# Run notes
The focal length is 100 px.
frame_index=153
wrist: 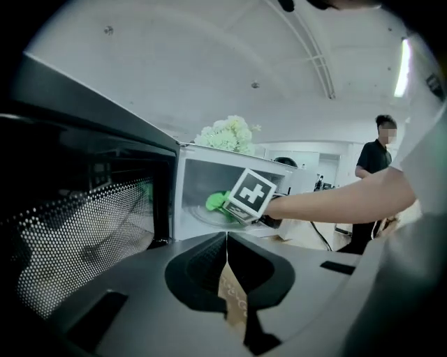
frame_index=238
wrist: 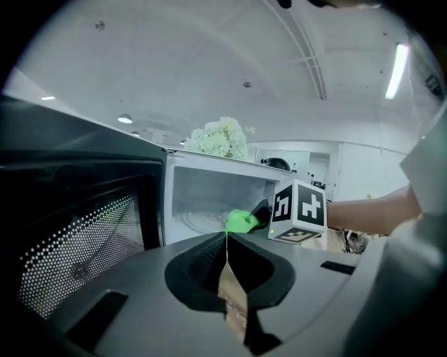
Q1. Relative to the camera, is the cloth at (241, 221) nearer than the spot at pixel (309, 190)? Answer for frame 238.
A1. No

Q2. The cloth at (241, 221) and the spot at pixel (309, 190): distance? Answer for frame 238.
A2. The 3D distance between the cloth at (241, 221) and the spot at pixel (309, 190) comes to 17.7 centimeters.

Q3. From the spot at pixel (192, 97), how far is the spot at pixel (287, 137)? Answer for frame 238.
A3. In the real scene, the spot at pixel (192, 97) and the spot at pixel (287, 137) are separated by 344.6 centimeters, point to point.

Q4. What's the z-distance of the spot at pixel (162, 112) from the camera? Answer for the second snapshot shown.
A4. The camera is separated from the spot at pixel (162, 112) by 372.8 centimeters.

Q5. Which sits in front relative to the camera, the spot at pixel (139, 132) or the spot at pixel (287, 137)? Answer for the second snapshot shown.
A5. Comparing the spot at pixel (139, 132) and the spot at pixel (287, 137), the smaller distance from the camera belongs to the spot at pixel (287, 137).

